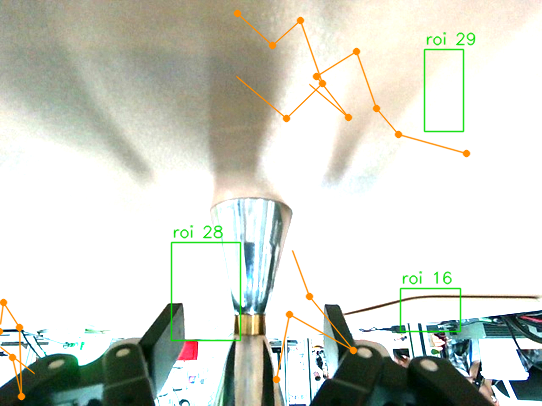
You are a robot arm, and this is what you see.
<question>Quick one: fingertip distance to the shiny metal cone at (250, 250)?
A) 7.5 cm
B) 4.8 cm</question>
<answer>B</answer>
